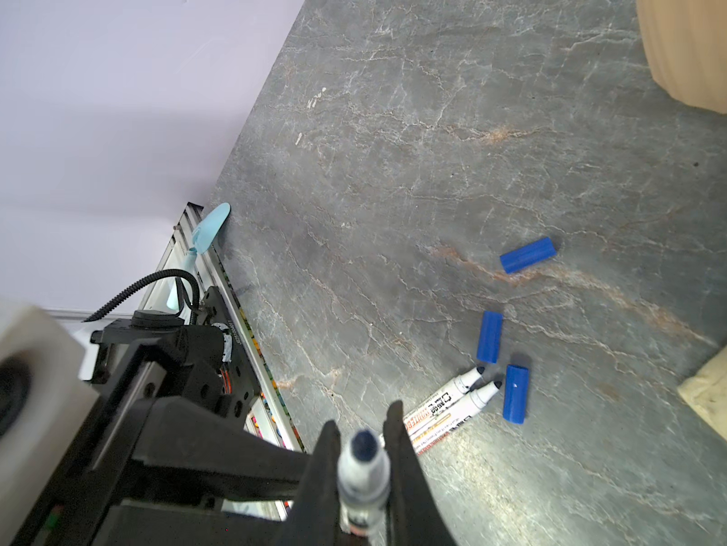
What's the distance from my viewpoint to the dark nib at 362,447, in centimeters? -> about 6.1 centimeters
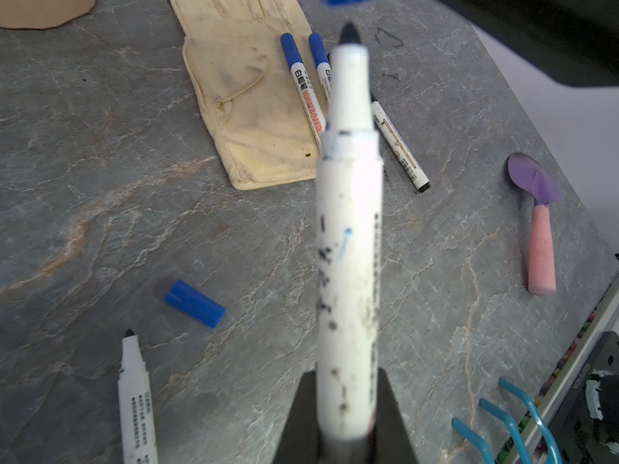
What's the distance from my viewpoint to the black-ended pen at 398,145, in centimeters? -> about 30.0 centimeters
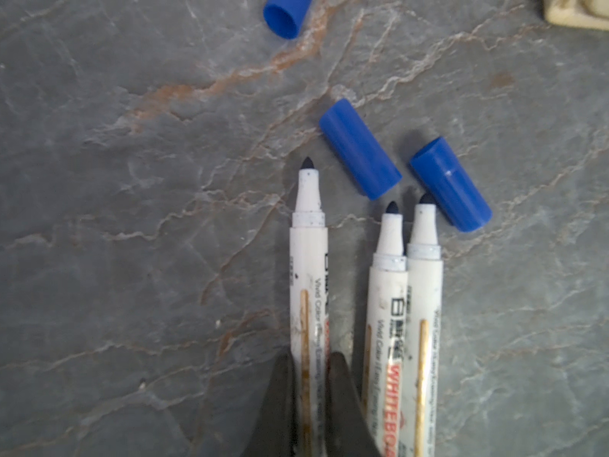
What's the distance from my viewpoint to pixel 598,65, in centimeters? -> about 11.3 centimeters
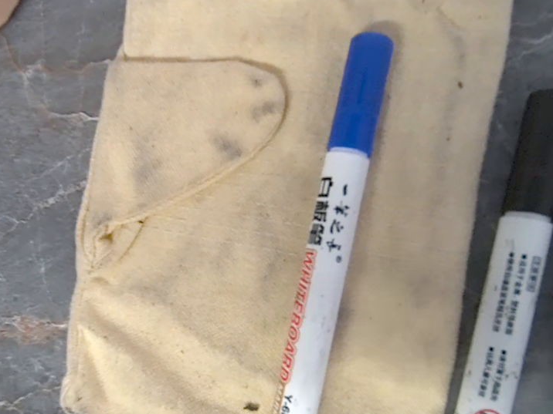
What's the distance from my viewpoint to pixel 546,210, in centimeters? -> about 16.3 centimeters
